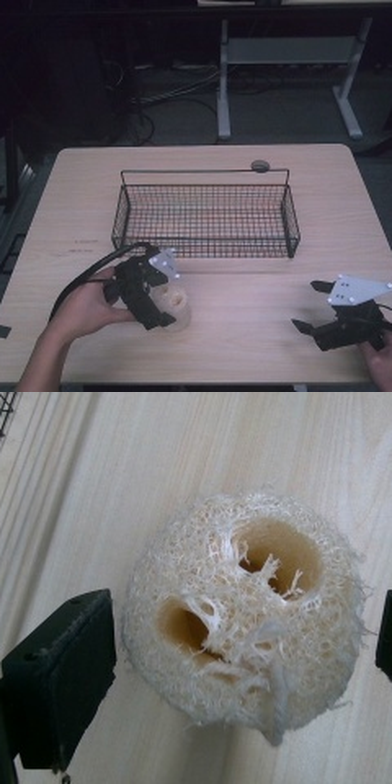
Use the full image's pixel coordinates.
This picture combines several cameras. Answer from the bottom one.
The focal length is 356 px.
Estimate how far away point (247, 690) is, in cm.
7.8
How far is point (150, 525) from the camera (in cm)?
16.8
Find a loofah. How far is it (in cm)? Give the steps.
Location: (245, 637)
Edge pixels: (131, 579), (360, 646)
Size in the image = sqrt((360 - 131)**2 + (646 - 579)**2) = 239 px
Real size ~ 5.8 cm
Distance = focal length * real size / size in the image = 356 * 5.8 / 239 = 8.6 cm
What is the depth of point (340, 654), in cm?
8.0
